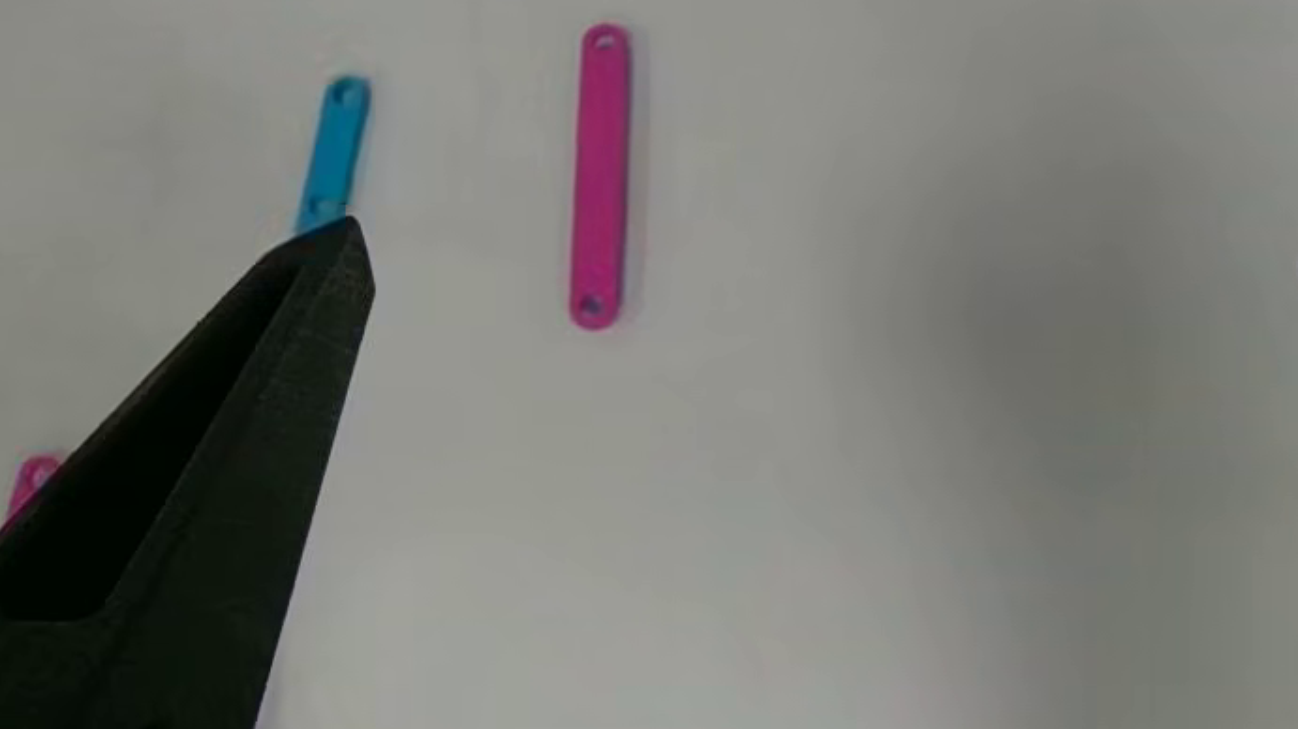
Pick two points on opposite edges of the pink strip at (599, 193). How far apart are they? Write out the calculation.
True size ≈ 13.1 cm
Endpoints: (594, 328), (607, 24)
Size in the image = √((607 − 594)² + (328 − 24)²) = 304 px
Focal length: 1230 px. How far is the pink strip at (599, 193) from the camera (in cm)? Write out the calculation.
Depth = focal length × true size / size in the image = 1230 × 13.1 / 304 = 53.0 cm
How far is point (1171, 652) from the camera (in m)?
0.43
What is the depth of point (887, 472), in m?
0.46
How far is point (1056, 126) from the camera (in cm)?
48.9
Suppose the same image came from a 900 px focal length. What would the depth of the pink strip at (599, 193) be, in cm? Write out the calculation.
Depth = focal length × true size / size in the image = 900 × 13.1 / 304 = 38.8 cm
